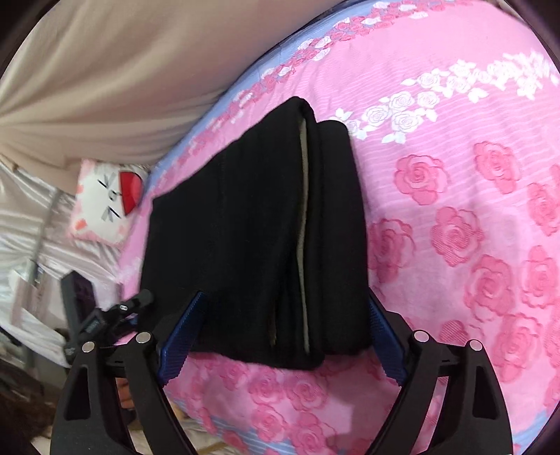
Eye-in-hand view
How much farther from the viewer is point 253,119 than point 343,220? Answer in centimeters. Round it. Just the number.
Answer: 19
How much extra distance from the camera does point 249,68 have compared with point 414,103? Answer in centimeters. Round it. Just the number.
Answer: 29
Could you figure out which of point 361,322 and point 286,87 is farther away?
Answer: point 286,87
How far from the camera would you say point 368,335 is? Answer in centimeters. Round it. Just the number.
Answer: 9
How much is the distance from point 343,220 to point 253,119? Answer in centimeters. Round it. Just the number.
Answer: 26
